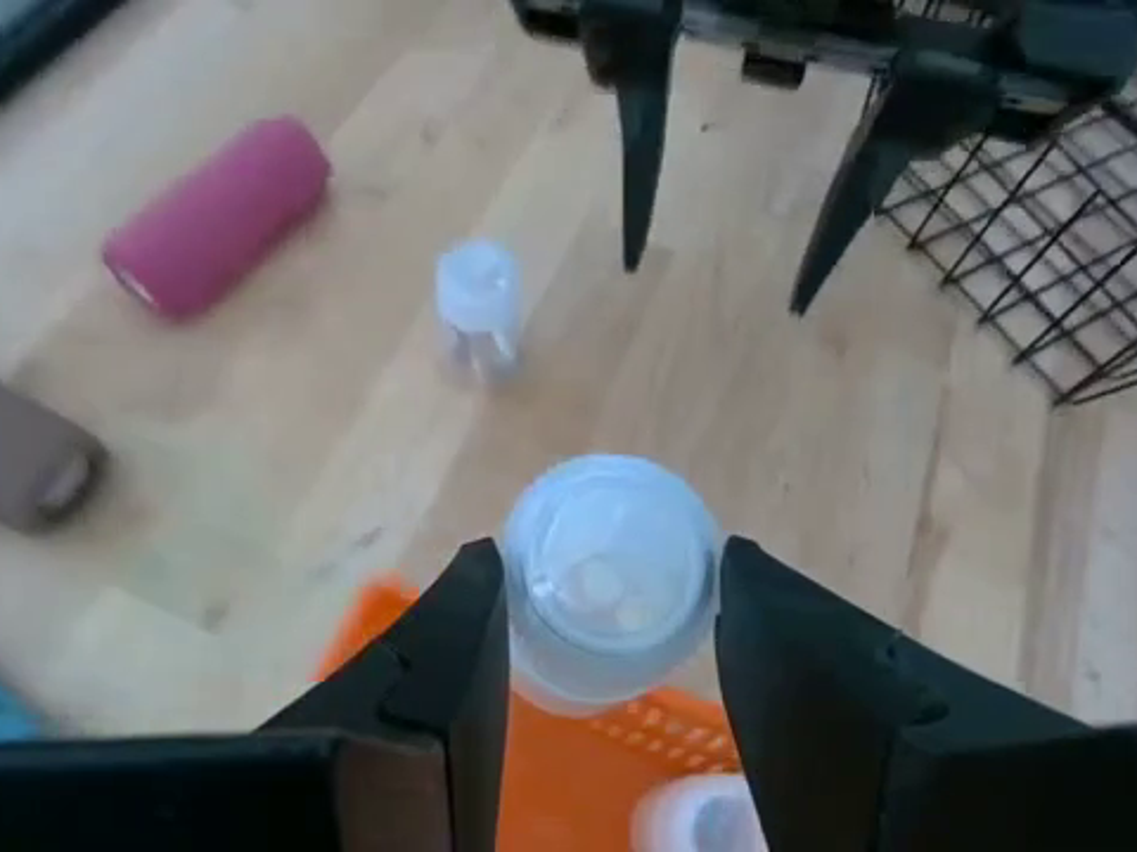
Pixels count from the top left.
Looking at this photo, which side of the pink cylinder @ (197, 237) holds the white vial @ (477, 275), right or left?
Right.

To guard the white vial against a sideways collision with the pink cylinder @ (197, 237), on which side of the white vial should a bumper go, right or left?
Left.

